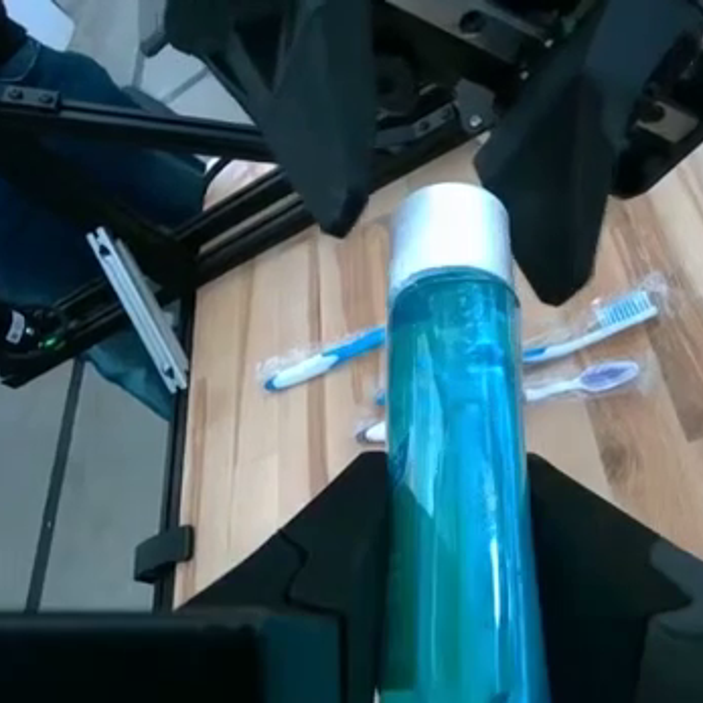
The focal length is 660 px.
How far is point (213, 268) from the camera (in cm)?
61.6
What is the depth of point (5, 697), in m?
0.037
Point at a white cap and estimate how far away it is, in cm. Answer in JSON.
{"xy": [450, 219], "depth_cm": 11.0}
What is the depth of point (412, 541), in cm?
8.4
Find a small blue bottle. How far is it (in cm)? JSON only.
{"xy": [462, 671], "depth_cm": 7.4}
